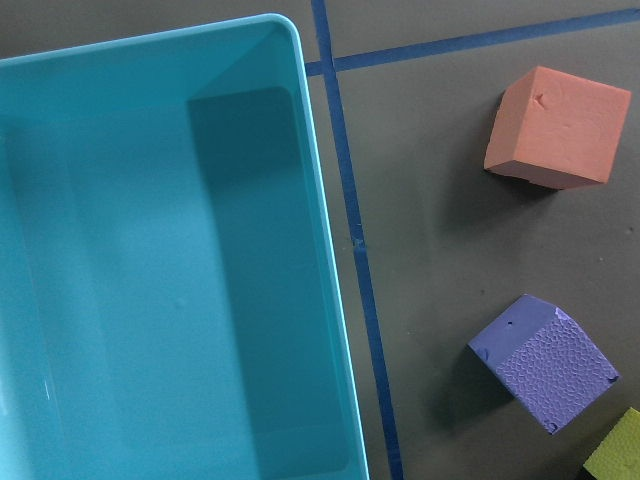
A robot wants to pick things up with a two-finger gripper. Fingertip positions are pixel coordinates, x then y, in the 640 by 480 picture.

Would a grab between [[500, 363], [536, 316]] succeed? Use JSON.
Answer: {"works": false, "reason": "too_narrow"}

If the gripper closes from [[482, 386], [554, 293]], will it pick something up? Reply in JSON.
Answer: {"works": true}

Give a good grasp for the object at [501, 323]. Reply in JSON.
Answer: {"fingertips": [[492, 398], [580, 319]]}

